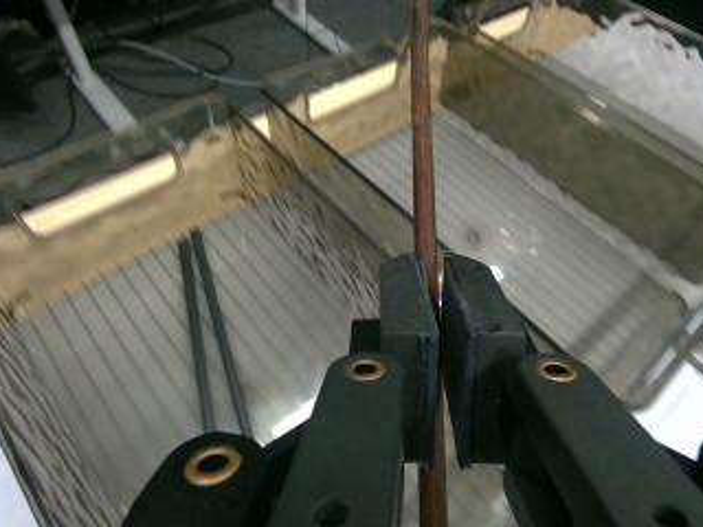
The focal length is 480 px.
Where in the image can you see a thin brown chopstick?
(425, 165)

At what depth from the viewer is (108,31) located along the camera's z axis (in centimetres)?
158.7

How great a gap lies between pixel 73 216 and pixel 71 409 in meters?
0.10

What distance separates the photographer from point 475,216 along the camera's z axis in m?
0.33

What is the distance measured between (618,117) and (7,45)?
69.18 inches

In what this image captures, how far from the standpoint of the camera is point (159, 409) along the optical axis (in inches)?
9.68

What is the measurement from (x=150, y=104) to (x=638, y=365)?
4.763 feet

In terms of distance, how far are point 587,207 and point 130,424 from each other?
1.030 ft

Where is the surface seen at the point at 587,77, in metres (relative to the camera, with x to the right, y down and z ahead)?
(0.226, -0.178, 0.437)

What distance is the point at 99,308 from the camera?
0.908 feet

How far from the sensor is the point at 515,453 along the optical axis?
7.3cm

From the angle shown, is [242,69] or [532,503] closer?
[532,503]

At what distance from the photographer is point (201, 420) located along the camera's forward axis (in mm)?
243

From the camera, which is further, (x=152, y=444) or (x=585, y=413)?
(x=152, y=444)

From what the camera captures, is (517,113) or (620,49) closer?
(517,113)

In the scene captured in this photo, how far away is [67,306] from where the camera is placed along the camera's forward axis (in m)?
0.28

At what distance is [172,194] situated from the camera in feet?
0.98

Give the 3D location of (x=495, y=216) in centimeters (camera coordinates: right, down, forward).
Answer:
(10.2, -3.3, 32.9)
